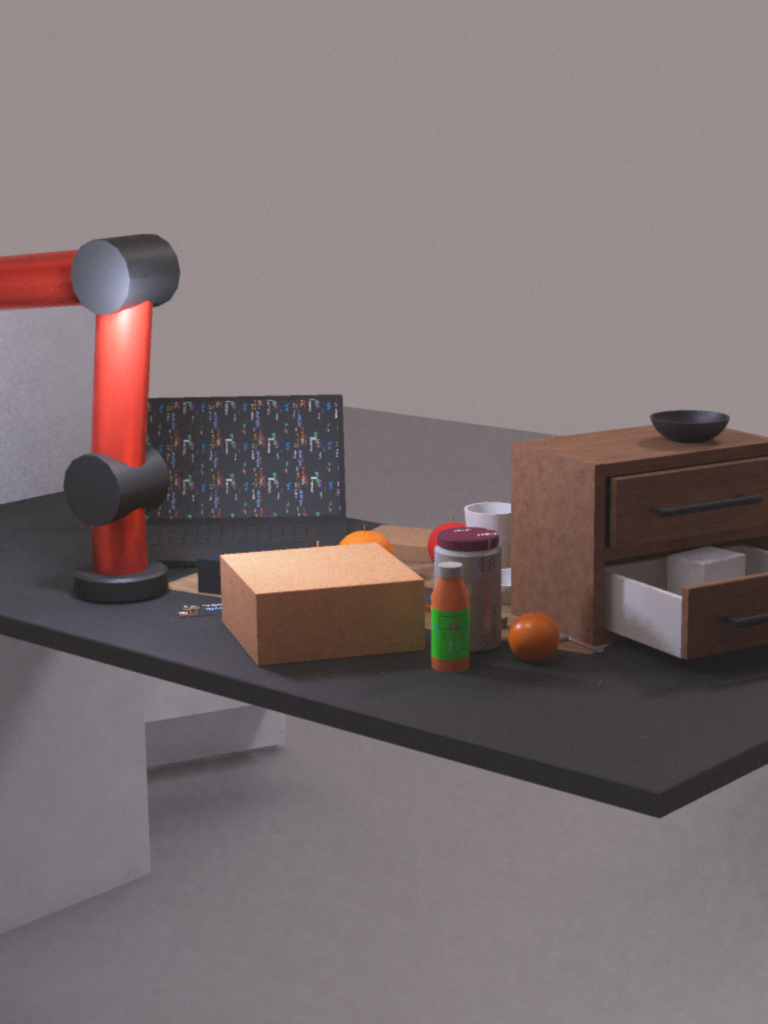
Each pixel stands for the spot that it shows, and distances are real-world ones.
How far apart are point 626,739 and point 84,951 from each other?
1594 millimetres

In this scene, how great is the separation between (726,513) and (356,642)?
20.21 inches

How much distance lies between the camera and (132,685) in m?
3.679

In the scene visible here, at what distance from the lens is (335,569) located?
2534 mm

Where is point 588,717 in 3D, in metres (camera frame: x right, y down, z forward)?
(0.231, 0.232, 2.235)

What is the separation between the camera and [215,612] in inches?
105.77

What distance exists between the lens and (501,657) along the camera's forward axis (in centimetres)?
246.8

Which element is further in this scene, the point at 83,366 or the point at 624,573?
the point at 83,366

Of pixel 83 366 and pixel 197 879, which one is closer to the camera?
pixel 83 366

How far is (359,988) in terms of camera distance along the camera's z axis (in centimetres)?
329.4

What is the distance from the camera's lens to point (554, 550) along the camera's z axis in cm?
255.4

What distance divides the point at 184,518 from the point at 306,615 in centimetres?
76.2

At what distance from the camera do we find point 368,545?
8.729 ft

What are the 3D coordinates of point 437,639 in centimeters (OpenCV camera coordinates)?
(6.5, 15.5, 240.9)

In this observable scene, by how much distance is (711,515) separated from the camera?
255.1cm

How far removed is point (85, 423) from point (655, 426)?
1271 mm

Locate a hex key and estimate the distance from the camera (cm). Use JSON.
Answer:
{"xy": [581, 644], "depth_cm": 250.5}

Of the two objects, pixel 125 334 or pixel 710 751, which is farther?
pixel 125 334

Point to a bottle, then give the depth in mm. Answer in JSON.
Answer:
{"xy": [450, 620], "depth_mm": 2397}
